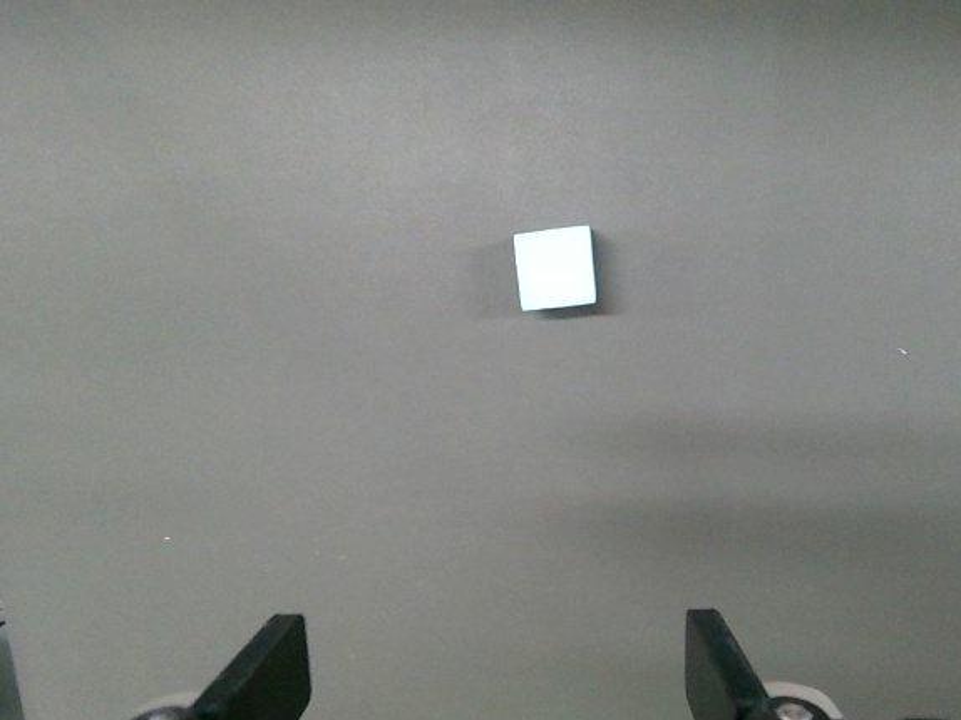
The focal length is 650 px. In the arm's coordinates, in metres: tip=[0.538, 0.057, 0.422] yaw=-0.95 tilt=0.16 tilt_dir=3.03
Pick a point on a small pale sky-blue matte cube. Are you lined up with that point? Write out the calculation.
Small pale sky-blue matte cube: pixel (556, 267)
Spot straight below the gripper: (581, 380)
Gap right in the image ≈ -0.018 m
Gap up in the image ≈ 0.099 m
Image right, in the arm's axes = (cos(yaw), sin(yaw)) = (cos(-0.95), sin(-0.95)) = (0.582, -0.813)
Image up, in the arm's axes = (-sin(yaw), cos(yaw)) = (0.813, 0.582)
Move = gap right * image right + gap up * image up = -0.018 * (0.582, -0.813) + 0.099 * (0.813, 0.582) = (0.070, 0.072) m
Goal = tip + move = (0.538, 0.057) + (0.070, 0.072) = (0.608, 0.129) m
Length of the move = sqrt(0.070^2 + 0.072^2) = 0.100 m
Lined up (within 0.02 m)? 0.100 >= 0.02, so no
